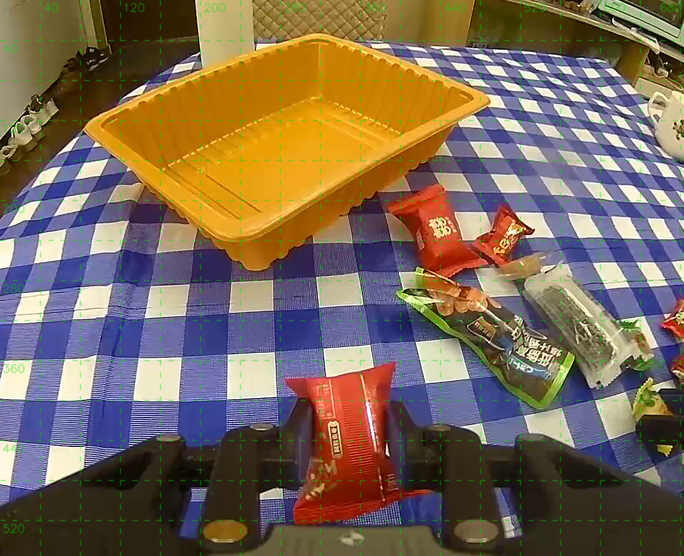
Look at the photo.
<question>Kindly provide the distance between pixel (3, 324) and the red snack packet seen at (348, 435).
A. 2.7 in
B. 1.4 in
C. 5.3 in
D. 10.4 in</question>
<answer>D</answer>
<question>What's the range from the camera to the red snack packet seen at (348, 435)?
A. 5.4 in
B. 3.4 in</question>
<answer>A</answer>
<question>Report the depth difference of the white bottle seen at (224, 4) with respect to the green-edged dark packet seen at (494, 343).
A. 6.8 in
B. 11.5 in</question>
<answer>A</answer>
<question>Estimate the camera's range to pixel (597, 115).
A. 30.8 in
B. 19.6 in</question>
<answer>B</answer>
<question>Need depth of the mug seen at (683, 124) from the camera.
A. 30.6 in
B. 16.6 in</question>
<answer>B</answer>
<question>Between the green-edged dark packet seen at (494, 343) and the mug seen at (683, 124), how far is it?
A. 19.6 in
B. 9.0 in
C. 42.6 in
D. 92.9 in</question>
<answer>A</answer>
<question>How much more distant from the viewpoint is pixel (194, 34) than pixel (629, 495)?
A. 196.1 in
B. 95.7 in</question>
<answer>B</answer>
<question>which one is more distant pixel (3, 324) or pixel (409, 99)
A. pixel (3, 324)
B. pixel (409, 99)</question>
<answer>B</answer>
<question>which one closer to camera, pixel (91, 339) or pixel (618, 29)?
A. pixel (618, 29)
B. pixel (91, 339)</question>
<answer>B</answer>
